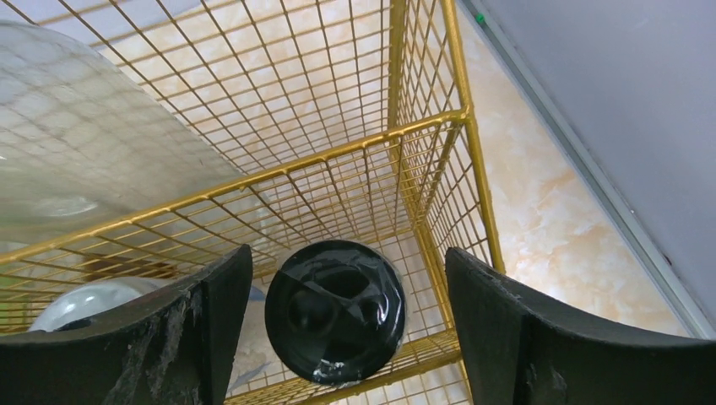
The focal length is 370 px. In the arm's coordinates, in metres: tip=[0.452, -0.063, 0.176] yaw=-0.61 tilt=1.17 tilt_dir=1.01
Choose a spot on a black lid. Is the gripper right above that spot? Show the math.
Black lid: at (336, 295)
Going straight down, the gripper lands at: (351, 259)
Error right in the picture ≈ -0.006 m
Error up in the picture ≈ -0.015 m
Picture right, in the arm's axes = (cos(yaw), sin(yaw)) = (cos(-0.61), sin(-0.61)) = (0.820, -0.573)
Picture up, in the arm's axes = (-sin(yaw), cos(yaw)) = (0.573, 0.820)
Move = error right × picture right + error up × picture up = -0.006 × (0.820, -0.573) + (-0.015) × (0.573, 0.820) = (-0.014, -0.009) m
New position = tip + move = (0.452, -0.063) + (-0.014, -0.009) = (0.438, -0.072) m
Length of the move = √((-0.014)² + (-0.009)²) = 0.017 m
Lined up (within 0.02 m)? 0.017 < 0.02, so yes
